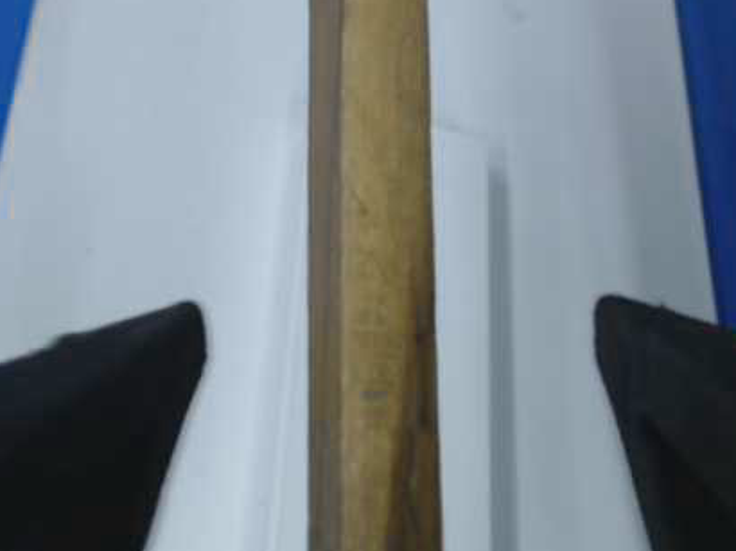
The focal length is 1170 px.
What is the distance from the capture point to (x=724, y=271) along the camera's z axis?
1.217ft

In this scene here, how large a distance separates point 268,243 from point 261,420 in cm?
5.5

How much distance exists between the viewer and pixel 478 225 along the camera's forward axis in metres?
0.336

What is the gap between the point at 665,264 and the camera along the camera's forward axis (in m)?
0.367

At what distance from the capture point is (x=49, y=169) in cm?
33.5

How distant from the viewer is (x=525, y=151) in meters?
0.376

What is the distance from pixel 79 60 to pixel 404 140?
0.249 meters

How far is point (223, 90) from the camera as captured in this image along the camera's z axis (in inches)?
14.22

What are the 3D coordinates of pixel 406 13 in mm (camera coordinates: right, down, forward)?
(4, -30, 133)

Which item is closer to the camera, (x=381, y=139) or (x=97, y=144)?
(x=381, y=139)

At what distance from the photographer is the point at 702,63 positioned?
16.25 inches

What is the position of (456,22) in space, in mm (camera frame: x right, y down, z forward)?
(30, -86, 396)

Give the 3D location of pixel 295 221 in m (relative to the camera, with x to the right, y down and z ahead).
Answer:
(-0.021, -0.016, 0.341)

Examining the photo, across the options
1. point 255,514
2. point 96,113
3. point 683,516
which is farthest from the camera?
point 96,113

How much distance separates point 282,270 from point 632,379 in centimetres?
21.0

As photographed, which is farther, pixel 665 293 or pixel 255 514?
pixel 665 293

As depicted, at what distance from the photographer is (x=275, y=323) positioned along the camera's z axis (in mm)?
325

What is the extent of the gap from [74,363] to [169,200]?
0.742 feet

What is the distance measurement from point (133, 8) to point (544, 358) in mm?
168

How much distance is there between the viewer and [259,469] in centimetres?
30.4

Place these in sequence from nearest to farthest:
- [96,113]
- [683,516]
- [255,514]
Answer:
1. [683,516]
2. [255,514]
3. [96,113]

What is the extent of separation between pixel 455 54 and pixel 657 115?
73 mm

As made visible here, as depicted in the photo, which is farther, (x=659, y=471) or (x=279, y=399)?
(x=279, y=399)
